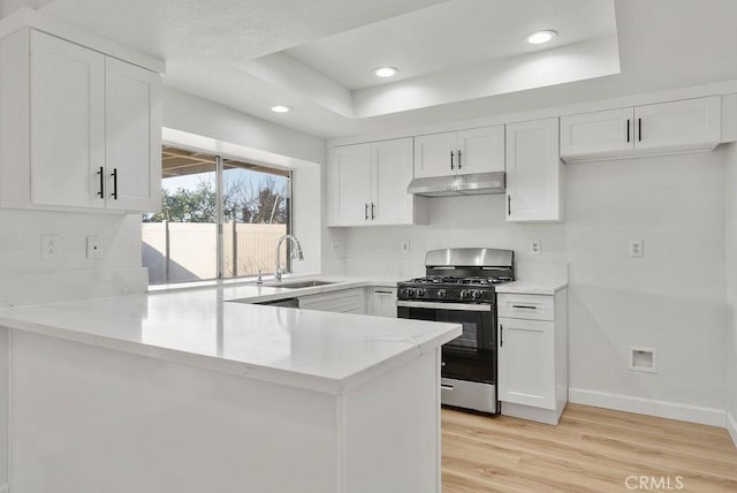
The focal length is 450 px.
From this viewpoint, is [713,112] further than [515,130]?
No

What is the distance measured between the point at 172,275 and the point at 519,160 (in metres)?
2.73

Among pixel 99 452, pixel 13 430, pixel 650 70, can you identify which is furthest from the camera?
pixel 650 70

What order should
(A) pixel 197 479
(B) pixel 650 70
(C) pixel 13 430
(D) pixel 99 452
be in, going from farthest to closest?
(B) pixel 650 70 > (C) pixel 13 430 > (D) pixel 99 452 > (A) pixel 197 479

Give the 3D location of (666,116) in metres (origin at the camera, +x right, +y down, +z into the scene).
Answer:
(1.94, -0.85, 2.96)

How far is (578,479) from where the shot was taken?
2330 millimetres

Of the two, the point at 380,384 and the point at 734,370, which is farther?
the point at 734,370

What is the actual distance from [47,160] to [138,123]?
491 mm

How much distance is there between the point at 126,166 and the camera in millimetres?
2244

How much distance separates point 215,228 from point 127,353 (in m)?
2.25

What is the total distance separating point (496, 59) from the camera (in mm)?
3084

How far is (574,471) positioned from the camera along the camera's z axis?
7.93ft

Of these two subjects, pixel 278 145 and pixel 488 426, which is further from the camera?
pixel 278 145

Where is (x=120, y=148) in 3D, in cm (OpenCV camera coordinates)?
(-122, -48, 222)

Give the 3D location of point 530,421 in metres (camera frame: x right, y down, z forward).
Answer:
(1.12, 1.21, 3.14)

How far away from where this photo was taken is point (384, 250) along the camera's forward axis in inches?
174

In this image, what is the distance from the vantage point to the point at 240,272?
3.86m

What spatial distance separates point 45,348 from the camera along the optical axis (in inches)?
72.1

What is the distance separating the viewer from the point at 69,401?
171 cm

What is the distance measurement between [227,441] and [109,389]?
601mm

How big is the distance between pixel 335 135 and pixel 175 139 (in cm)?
148

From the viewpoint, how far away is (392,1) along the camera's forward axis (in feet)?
6.00

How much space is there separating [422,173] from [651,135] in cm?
166
